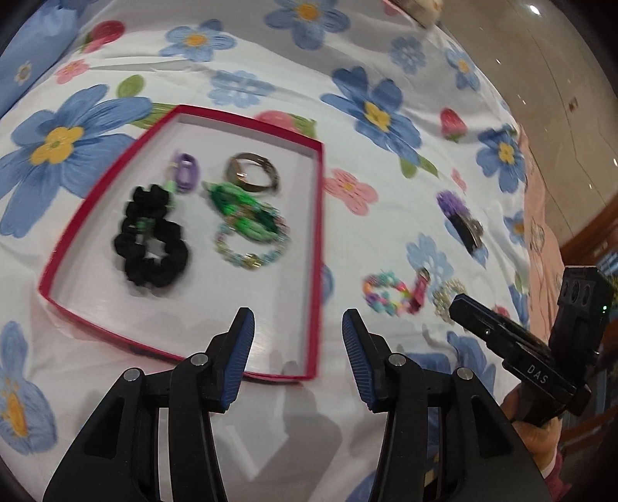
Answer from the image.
**how far is the watch near (253, 176) from the black scrunchie near (151, 243) in real life
A: 6.8cm B: 13.9cm C: 58.1cm D: 28.4cm**
B

**How much deeper does the purple-flower clip near (460, 216) sit in the image than the watch near (253, 176)?
A: 5.0cm B: 8.2cm C: 21.4cm D: 13.2cm**
D

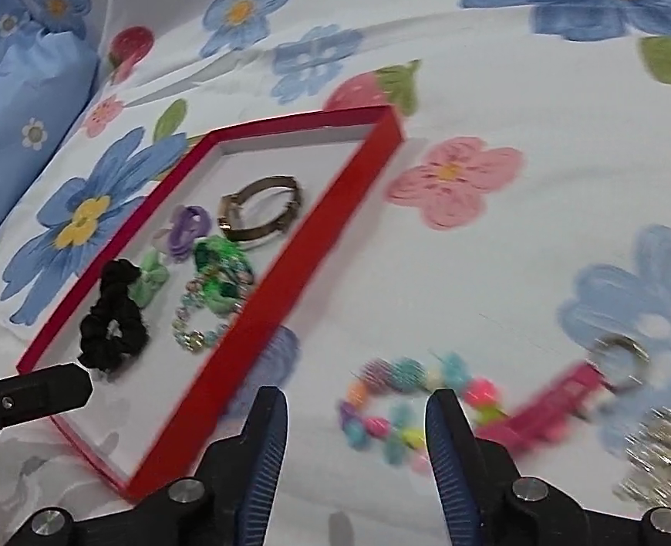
**how far is the red-rimmed tray near (310, 250) from point (262, 305) in real life
A: 2.4cm B: 4.4cm**
B

**How much deeper does the red-rimmed tray near (310, 250) sit in the image than the pink clip near (561, 401)?
A: 23.2cm B: 7.2cm C: 15.7cm D: 10.6cm**
D

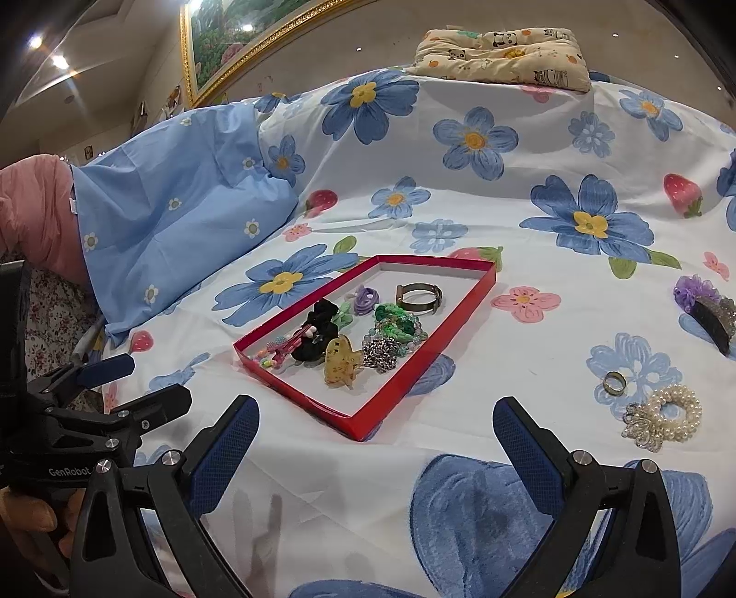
**how far is the red tray near (368, 426) from the sheet near (322, 497) in real life
A: 27.9cm B: 7.0cm C: 56.0cm D: 13.9cm**
B

**How much deeper does point (352, 316) sit in the image than the red tray near (368, 426)?
A: 8.1cm B: 16.9cm**
B

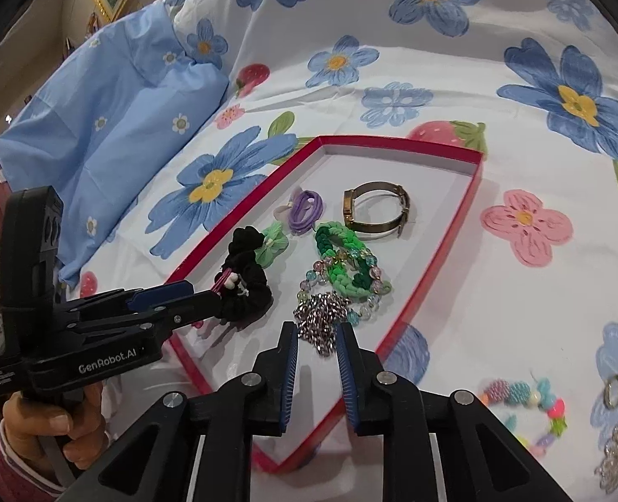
**how far is the red-rimmed tray near (433, 268) from the watch near (376, 209) in real life
A: 9.6cm B: 5.0cm C: 34.6cm D: 18.2cm**
A

